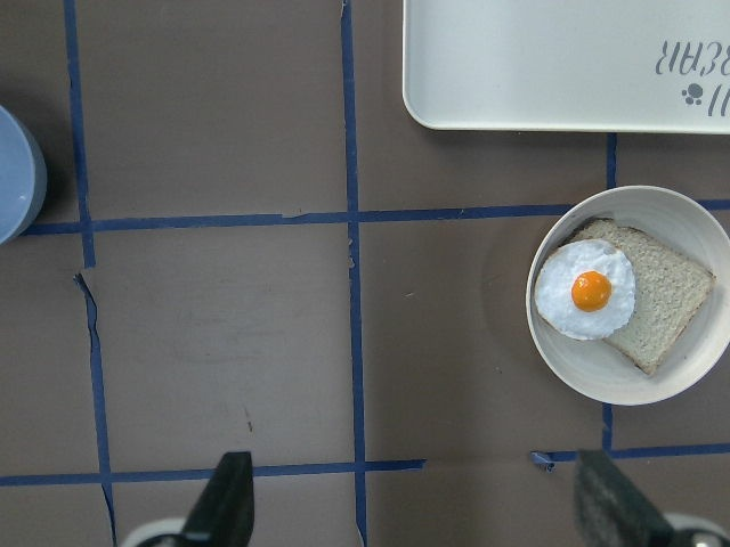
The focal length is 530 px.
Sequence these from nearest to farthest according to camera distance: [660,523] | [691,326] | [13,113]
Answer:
[660,523]
[13,113]
[691,326]

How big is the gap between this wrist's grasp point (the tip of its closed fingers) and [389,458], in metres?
0.366

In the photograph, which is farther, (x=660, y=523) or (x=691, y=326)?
(x=691, y=326)

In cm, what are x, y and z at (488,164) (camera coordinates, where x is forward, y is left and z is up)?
(48.4, -11.0, 10.2)

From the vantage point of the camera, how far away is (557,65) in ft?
1.565

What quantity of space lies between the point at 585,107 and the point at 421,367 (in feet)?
0.927

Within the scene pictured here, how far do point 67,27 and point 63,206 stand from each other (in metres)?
0.156

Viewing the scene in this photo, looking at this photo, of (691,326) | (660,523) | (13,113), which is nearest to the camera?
(660,523)

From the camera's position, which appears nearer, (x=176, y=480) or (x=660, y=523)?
(x=660, y=523)

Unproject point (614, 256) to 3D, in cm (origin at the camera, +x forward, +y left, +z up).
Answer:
(47.1, -21.9, 1.7)

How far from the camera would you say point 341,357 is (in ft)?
1.627

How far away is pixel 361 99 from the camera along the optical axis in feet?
1.556

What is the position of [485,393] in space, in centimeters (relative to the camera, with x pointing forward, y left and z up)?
(50.4, -11.2, -11.3)

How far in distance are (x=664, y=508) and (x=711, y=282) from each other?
0.757 ft

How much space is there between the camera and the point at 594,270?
468mm

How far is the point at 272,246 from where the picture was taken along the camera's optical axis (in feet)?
1.587

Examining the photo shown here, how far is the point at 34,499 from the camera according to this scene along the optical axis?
0.498 m

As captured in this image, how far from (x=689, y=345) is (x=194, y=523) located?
511 mm

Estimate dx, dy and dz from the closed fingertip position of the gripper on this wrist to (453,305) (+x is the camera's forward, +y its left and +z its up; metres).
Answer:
(0.335, -0.067, 0.029)

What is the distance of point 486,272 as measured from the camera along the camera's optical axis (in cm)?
49.3

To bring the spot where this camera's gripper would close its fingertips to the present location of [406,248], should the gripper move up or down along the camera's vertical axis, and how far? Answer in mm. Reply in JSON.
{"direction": "up", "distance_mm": 82}

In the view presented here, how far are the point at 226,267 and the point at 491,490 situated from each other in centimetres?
33.2

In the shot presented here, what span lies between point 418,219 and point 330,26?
0.187 m

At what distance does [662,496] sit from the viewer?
0.522 meters

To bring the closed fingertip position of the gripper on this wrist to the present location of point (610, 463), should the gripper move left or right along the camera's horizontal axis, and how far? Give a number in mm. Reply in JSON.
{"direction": "right", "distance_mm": 49}

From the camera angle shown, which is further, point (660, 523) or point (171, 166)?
point (171, 166)

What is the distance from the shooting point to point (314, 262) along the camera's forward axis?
0.487 meters
